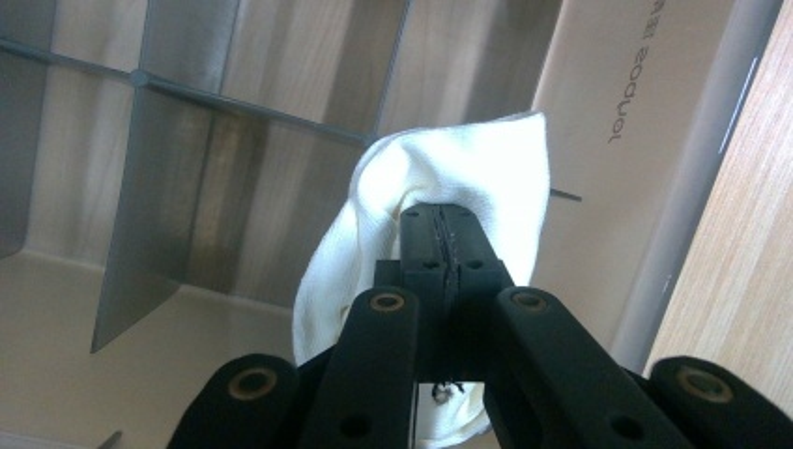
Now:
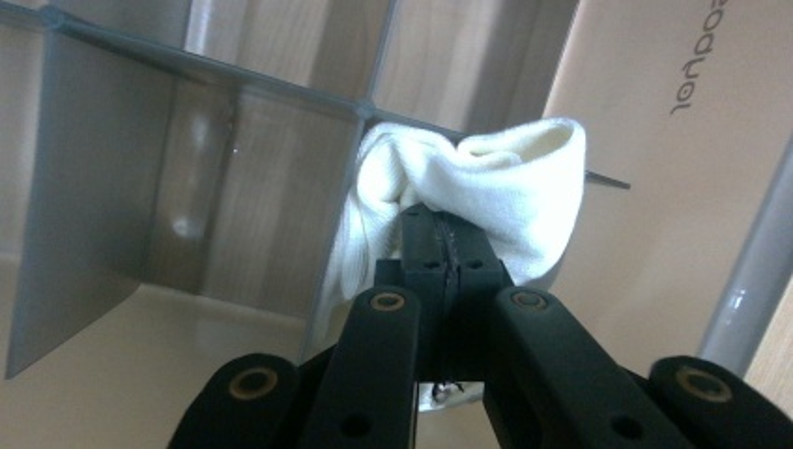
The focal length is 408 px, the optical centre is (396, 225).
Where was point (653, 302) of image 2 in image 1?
[595, 288]
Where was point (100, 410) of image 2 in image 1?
[162, 380]
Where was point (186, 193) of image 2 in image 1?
[220, 209]
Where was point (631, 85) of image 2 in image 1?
[584, 118]
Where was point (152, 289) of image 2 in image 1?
[190, 290]
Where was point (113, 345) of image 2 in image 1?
[164, 333]
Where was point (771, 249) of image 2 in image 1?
[668, 244]
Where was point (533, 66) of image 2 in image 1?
[512, 99]
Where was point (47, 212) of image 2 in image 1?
[125, 223]
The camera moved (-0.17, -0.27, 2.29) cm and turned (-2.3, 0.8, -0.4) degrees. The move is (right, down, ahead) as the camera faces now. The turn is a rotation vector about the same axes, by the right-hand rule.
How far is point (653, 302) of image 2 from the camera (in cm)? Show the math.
In image 1: (595, 288)
Lens distortion: small
With the camera's turn undone = (595, 288) rotated by (2.3, -0.8, 0.4) degrees = (587, 272)
Disparity in x = 587 - 653 = -66 px
Pixels from centre = 587 - 396 = 191 px
Depth = (focal length × move right - pixels from centre × move ahead) / disparity = (408 × (-0.17) - 191 × 2.29) / (-66) = (-69.36 - 437.39) / (-66) = -506.75 / (-66) = 7.7 cm
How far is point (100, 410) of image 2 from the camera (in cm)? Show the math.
In image 1: (162, 380)
Lens distortion: small
With the camera's turn undone = (162, 380) rotated by (2.3, -0.8, 0.4) degrees = (157, 361)
Disparity in x = 157 - 100 = 57 px
Pixels from centre = 157 - 396 = -239 px
Depth = (focal length × move right - pixels from centre × move ahead) / disparity = (408 × (-0.17) - (-239) × 2.29) / 57 = (-69.36 - (-547.31)) / 57 = 477.95 / 57 = 8.4 cm
